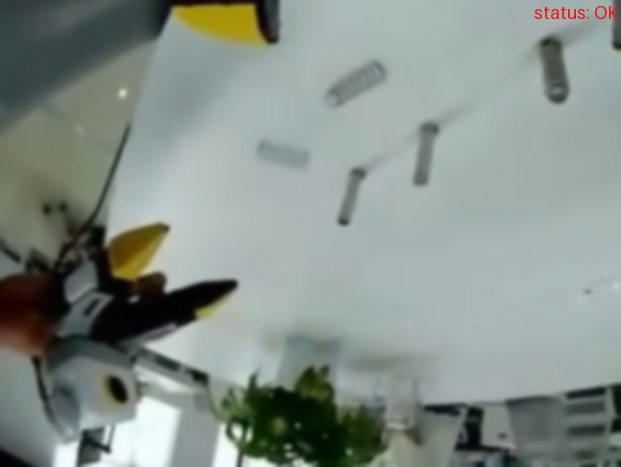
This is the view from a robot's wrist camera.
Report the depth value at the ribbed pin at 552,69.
20.5 cm
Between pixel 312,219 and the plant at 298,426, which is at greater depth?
the plant at 298,426
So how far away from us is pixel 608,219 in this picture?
34.4 cm
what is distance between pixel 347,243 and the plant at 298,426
50.4 cm
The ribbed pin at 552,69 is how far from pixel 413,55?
10.2 cm
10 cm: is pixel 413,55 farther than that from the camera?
yep
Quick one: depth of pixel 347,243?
52.1 cm
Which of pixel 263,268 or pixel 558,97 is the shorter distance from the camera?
pixel 558,97
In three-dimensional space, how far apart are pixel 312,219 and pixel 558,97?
33.2 cm
